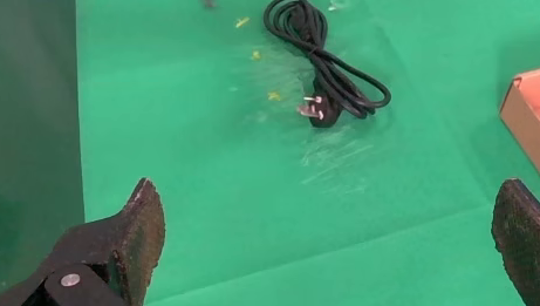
Operator: Report the depth value at the spot at (32, 46). In mm, please.
Robot: 1749 millimeters
Operator: From this vantage point, how far off is the spot at (63, 89) (mm)?
Robot: 1620 millimeters
Operator: what depth is the spot at (101, 77) at
In mm, please.
Robot: 538 millimeters
